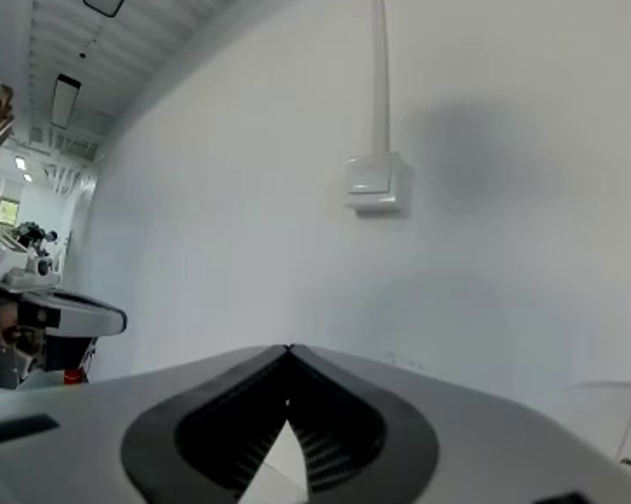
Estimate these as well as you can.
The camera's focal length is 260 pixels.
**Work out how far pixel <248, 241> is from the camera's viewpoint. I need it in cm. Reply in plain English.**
It's roughly 59.9 cm from the lens.

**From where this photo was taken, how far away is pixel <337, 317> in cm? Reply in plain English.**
44.7 cm or so.

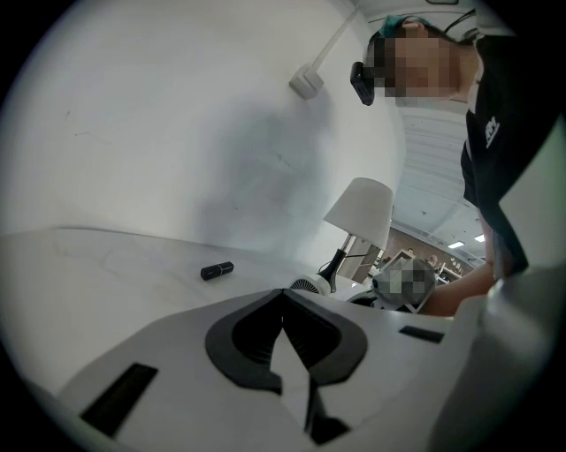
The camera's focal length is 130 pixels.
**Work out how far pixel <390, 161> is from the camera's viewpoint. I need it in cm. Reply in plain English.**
It's roughly 102.4 cm from the lens.

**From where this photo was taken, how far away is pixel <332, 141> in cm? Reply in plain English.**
47.3 cm or so.

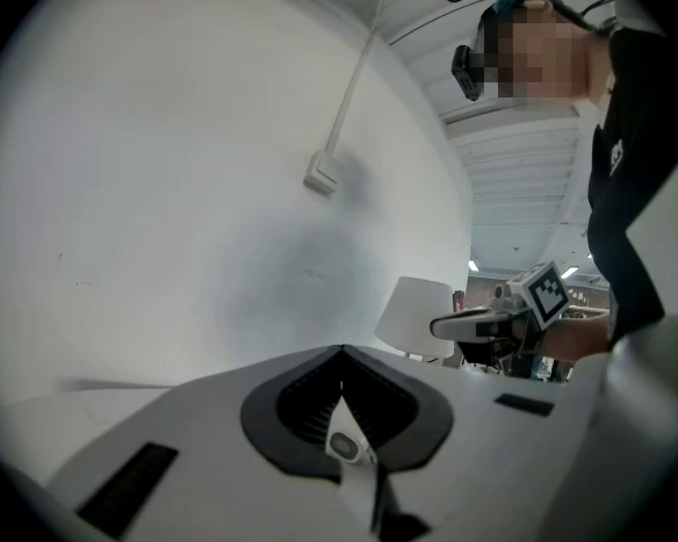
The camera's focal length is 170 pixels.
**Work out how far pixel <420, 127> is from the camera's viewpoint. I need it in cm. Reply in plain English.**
It's roughly 79.2 cm from the lens.

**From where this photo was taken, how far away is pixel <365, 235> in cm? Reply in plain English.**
56.6 cm or so.

